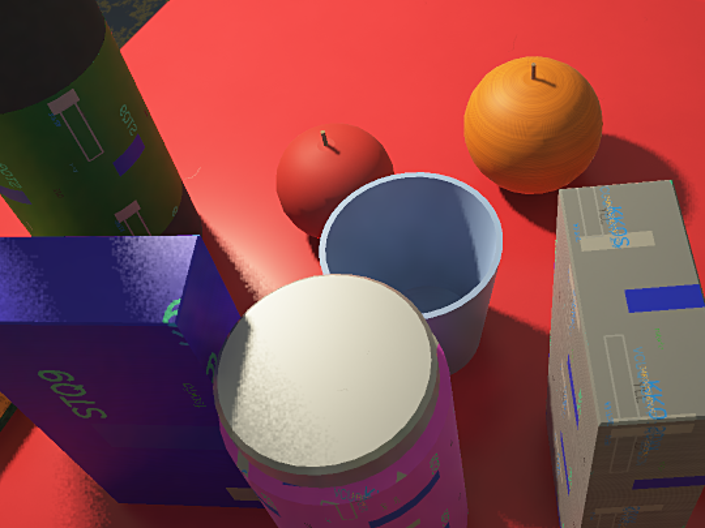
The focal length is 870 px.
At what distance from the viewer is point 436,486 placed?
1.052 ft

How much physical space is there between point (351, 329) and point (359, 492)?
0.181 feet

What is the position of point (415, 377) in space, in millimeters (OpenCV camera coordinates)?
(21, 38, 289)

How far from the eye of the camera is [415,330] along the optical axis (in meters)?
0.299

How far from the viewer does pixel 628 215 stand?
0.918ft

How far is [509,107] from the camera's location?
469mm

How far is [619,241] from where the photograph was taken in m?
0.275

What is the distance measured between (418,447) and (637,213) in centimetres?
10.7

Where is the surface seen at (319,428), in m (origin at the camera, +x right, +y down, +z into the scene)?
(-0.011, 0.053, 0.284)

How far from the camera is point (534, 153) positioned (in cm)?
46.8

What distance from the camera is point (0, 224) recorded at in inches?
22.49

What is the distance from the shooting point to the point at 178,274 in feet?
0.988

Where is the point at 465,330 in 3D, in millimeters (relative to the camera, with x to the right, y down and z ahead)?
(54, 32, 415)

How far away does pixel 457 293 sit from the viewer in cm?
48.1
